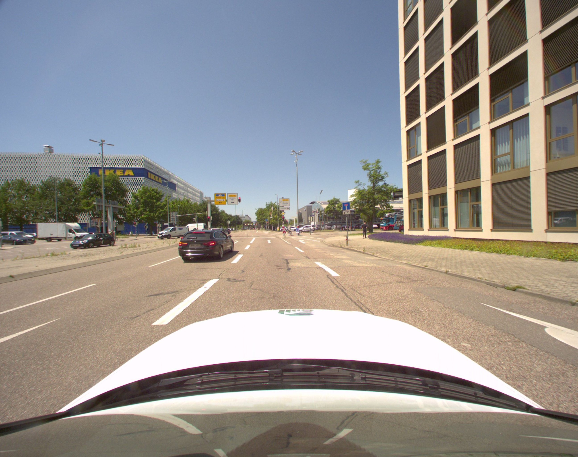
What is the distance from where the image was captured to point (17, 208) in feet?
197

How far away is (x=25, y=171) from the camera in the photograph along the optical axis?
244 ft

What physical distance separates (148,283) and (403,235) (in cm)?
2002

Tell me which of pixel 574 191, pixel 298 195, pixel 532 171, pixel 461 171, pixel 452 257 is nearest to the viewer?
pixel 452 257

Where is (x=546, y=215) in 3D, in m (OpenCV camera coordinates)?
(13.53, -0.63, 11.54)

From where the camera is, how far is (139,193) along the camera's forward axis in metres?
65.1

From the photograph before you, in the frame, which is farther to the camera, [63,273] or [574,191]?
[574,191]

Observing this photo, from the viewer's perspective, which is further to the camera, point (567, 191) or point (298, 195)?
point (298, 195)

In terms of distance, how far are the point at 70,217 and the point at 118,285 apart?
278 feet

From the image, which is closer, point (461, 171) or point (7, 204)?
point (461, 171)

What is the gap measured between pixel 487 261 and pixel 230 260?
34.8ft

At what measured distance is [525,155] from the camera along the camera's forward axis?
12.8m

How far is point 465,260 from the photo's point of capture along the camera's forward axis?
29.1 feet

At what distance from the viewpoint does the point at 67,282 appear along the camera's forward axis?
6.76 meters

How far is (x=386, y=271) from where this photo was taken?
284 inches

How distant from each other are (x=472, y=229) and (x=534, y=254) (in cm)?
764

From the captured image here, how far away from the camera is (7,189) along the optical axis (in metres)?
61.2

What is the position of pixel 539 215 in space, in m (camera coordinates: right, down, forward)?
(13.47, -0.63, 11.80)

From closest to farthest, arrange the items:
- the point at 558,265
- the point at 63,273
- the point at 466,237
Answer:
the point at 558,265, the point at 63,273, the point at 466,237

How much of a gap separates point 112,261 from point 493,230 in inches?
886

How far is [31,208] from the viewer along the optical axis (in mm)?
62002

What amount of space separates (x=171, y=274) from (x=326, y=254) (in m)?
7.77

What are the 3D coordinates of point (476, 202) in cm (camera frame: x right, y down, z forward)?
(1321, -174, 1555)
